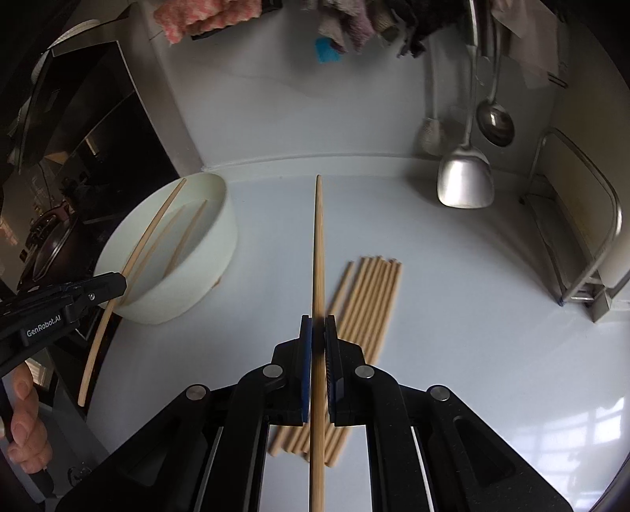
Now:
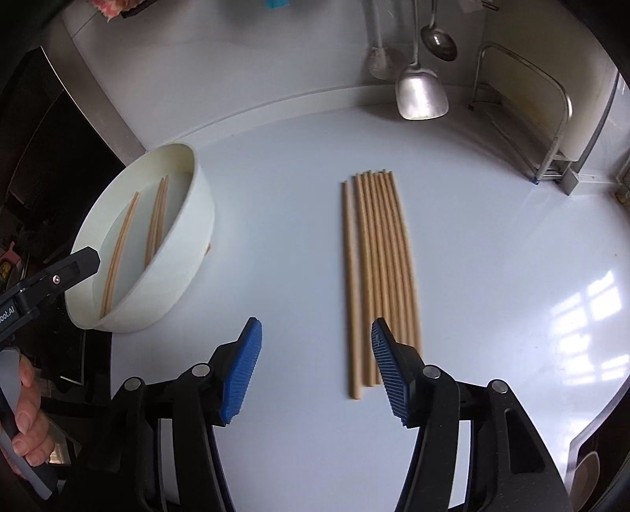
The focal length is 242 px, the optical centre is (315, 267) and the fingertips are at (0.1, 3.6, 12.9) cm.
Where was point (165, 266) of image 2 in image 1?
[182, 280]
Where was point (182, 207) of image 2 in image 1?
[207, 233]
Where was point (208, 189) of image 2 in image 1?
[234, 223]
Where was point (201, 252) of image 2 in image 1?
[212, 280]
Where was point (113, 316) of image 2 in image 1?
[126, 307]
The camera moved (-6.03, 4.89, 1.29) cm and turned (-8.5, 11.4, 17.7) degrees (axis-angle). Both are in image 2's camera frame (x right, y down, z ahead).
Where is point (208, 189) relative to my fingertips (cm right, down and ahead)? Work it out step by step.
Match in image 1: (234, 223)
Lens distortion: too large to triangulate
Estimated depth ≈ 26.8 cm
Right of the camera ≈ -13.3 cm
Down from the camera ≈ -9.6 cm
Offset = (right, down, depth) - fingertips = (-13.3, -9.6, 26.8) - (0.1, 3.6, 12.9) = (-13.4, -13.2, 13.9) cm
If I closed now, would that point be between the fingertips? no
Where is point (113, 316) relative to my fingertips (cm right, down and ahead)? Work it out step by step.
Match in image 1: (126, 307)
Lens distortion: too large to triangulate
Estimated depth ≈ 17.2 cm
Right of the camera ≈ -19.8 cm
Down from the camera ≈ 4.9 cm
Offset = (right, down, depth) - fingertips = (-19.8, 4.9, 17.2) - (0.1, 3.6, 12.9) = (-19.9, 1.3, 4.3) cm
If I closed now, would that point be between the fingertips? no
